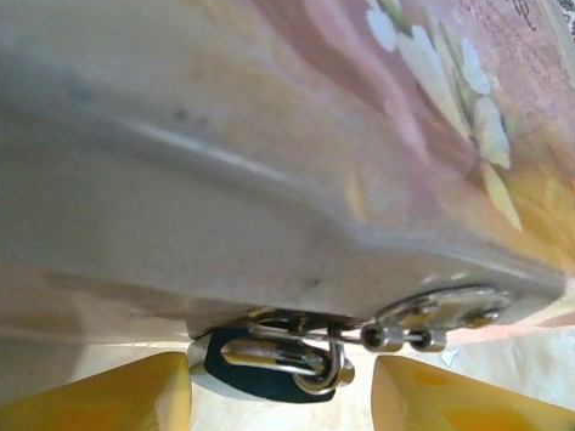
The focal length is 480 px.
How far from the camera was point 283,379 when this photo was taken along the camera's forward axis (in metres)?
0.09

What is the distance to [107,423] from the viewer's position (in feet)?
0.23

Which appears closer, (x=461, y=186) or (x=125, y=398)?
(x=461, y=186)

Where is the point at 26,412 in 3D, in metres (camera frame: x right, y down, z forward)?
(-0.037, 0.028, 0.068)

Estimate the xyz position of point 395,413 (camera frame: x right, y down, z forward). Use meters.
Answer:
(0.018, 0.033, 0.079)

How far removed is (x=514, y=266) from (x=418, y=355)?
145 mm

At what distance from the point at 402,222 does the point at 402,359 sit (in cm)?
5.3

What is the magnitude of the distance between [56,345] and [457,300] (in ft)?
0.26

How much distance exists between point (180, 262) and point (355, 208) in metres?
0.02

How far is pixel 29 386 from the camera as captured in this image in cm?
9.1

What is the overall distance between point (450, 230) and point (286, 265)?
0.054ft

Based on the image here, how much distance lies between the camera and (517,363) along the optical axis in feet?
0.84

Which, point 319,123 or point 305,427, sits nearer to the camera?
point 319,123

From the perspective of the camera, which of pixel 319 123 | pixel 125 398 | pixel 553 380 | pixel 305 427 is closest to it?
pixel 319 123

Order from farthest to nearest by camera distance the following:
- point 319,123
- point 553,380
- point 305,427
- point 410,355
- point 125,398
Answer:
1. point 553,380
2. point 410,355
3. point 305,427
4. point 125,398
5. point 319,123

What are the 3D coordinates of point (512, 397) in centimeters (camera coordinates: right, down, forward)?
(3.4, 2.8, 7.4)

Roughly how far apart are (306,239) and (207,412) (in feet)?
0.29

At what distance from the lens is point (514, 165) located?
6.7 centimetres

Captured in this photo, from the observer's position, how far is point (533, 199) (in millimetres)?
69

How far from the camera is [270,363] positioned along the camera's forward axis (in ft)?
0.26

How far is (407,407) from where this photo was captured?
0.07 meters

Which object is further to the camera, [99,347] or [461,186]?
[99,347]

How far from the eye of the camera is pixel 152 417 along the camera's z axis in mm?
69
